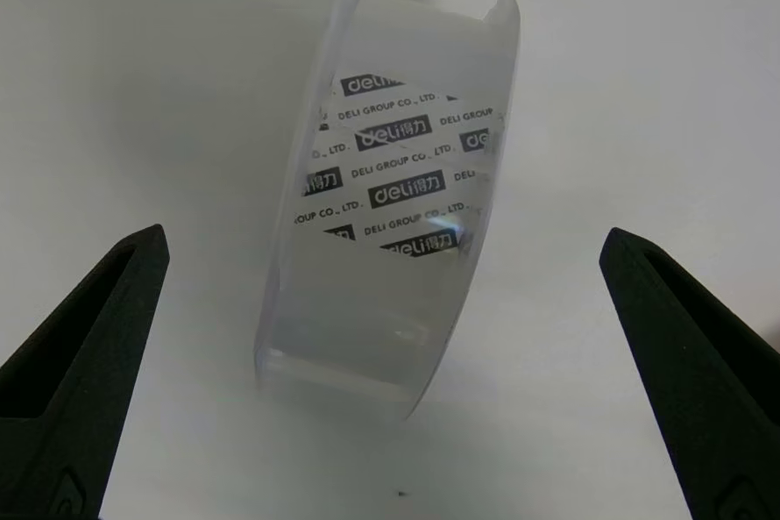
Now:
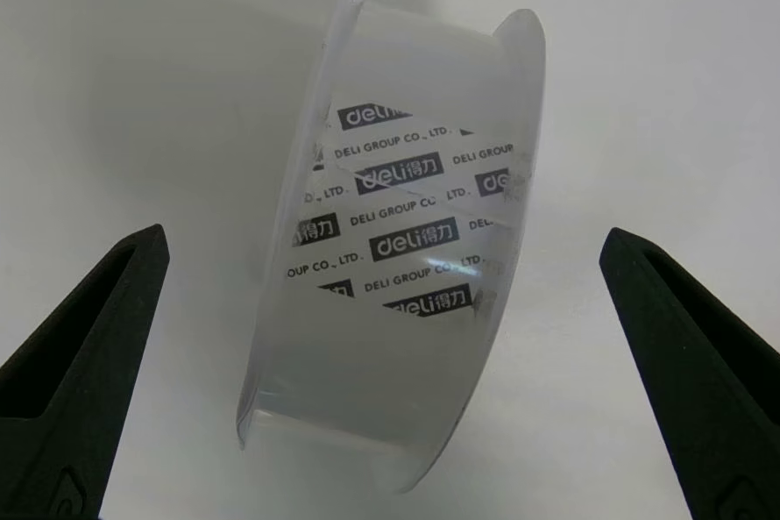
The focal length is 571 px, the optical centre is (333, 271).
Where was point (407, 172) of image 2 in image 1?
[401, 131]
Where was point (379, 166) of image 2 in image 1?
[376, 126]
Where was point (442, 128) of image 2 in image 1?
[430, 94]
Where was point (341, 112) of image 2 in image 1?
[343, 81]
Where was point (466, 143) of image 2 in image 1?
[452, 107]
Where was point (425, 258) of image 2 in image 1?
[416, 205]
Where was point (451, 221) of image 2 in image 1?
[439, 173]
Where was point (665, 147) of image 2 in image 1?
[652, 128]
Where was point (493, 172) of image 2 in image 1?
[475, 131]
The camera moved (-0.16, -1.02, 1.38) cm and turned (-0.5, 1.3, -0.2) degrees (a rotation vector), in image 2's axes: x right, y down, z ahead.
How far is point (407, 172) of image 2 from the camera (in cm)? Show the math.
Same point in image 1: (401, 131)
Lens distortion: small
With the camera's turn undone = (401, 131) rotated by (0.5, -1.3, 0.2) degrees = (389, 126)
Disparity in y = 126 - 172 = -46 px
Pixels from centre = 126 - 271 = -145 px
Depth = (focal length * move down - pixels from centre * move ahead) / disparity = (571 * (-1.02) - (-145) * 1.38) / (-46) = (-582.42 - (-200.1)) / (-46) = -382.32 / (-46) = 8.3 cm
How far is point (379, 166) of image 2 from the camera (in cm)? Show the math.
Same point in image 1: (376, 126)
Lens distortion: small
With the camera's turn undone = (376, 126) rotated by (0.5, -1.3, 0.2) degrees = (364, 121)
Disparity in y = 121 - 166 = -45 px
Pixels from centre = 121 - 271 = -150 px
Depth = (focal length * move down - pixels from centre * move ahead) / disparity = (571 * (-1.02) - (-150) * 1.38) / (-45) = (-582.42 - (-207)) / (-45) = -375.42 / (-45) = 8.3 cm
